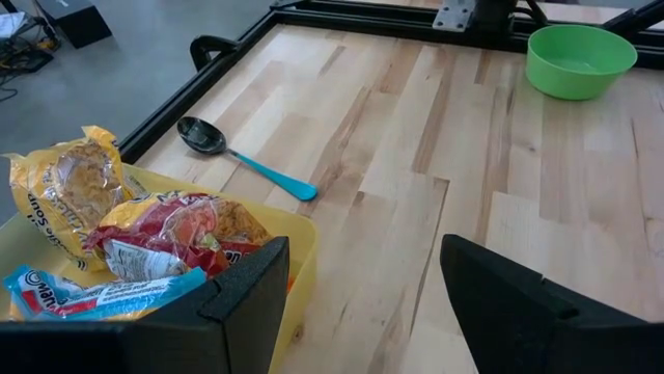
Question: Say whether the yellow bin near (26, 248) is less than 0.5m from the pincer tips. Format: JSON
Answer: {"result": true}

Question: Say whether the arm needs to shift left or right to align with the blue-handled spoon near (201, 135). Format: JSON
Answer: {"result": "left"}

